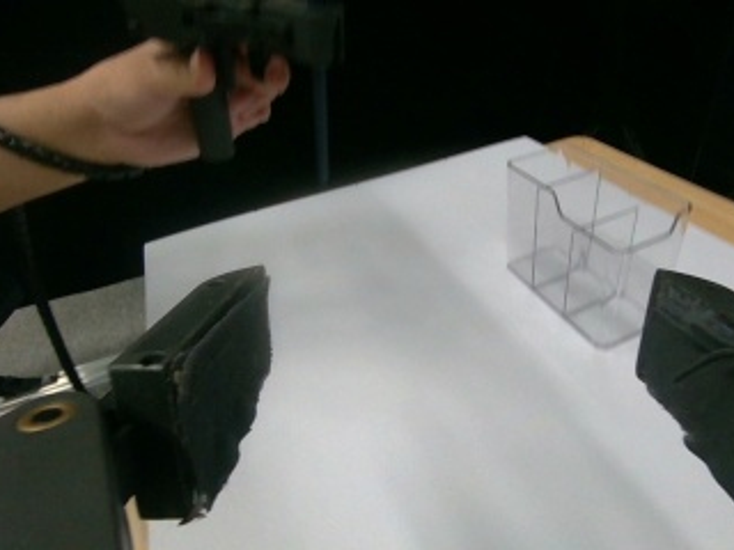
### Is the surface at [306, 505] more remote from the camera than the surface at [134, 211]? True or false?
false

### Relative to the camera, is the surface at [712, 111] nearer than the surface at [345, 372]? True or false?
false

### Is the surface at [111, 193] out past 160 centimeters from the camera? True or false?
false

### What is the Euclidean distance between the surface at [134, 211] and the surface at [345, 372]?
roughly 112.5 centimeters

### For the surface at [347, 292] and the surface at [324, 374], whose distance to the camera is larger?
the surface at [347, 292]

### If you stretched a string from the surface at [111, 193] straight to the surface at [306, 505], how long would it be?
roughly 119.2 centimeters

